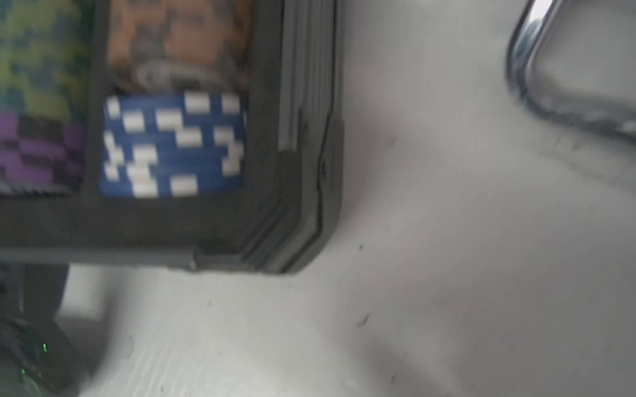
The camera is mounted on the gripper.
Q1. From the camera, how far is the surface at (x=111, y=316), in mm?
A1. about 144 millimeters

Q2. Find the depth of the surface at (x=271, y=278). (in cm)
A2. about 13.3 centimeters

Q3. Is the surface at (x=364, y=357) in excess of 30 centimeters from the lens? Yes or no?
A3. no

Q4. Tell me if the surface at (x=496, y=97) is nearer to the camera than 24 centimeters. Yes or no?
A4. yes

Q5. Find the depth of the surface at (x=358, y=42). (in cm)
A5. about 14.0 centimeters

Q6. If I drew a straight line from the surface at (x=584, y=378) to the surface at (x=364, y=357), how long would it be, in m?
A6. about 0.056 meters

